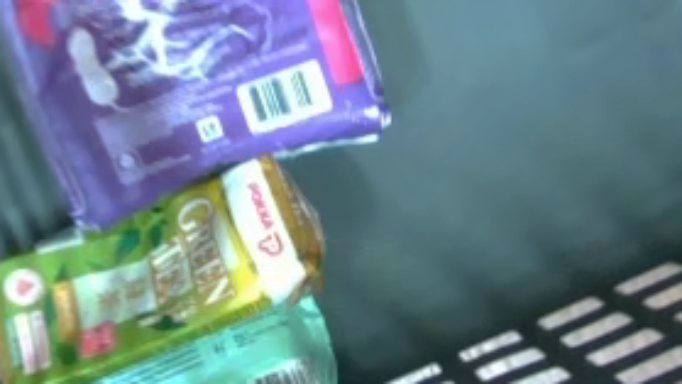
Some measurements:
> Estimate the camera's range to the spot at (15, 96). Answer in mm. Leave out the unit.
345
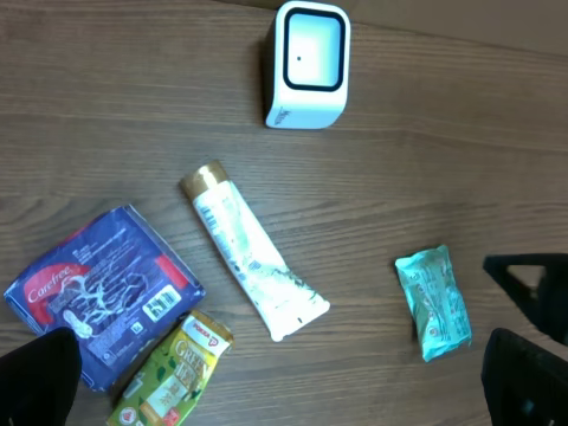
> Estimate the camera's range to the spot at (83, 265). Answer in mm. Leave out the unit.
341
